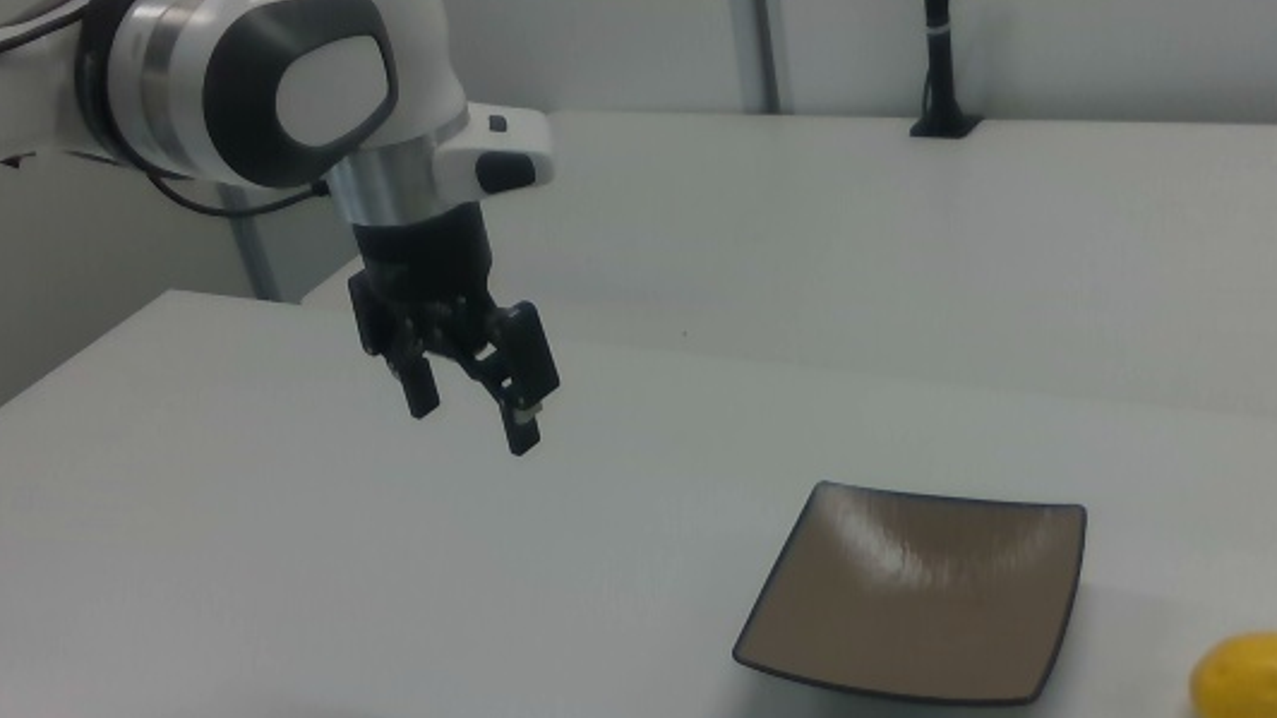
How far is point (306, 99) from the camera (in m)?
0.700
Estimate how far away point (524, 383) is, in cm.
85.5
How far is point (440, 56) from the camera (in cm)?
78.8
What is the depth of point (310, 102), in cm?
70.2
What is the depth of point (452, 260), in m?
0.836
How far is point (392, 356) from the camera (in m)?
0.932
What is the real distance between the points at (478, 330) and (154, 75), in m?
0.240
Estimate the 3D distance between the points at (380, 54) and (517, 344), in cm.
19.0
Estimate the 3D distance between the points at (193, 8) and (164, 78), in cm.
3.7
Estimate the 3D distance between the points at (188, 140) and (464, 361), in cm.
22.7
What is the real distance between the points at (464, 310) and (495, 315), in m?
0.020
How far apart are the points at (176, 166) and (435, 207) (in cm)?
14.2
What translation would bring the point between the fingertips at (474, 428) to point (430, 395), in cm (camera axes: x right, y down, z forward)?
-3.1, -2.2, 2.3
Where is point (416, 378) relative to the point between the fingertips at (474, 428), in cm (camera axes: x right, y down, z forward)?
-3.9, -3.3, 0.9
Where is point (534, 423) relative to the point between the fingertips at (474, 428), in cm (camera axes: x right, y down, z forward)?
4.2, -0.3, -4.3
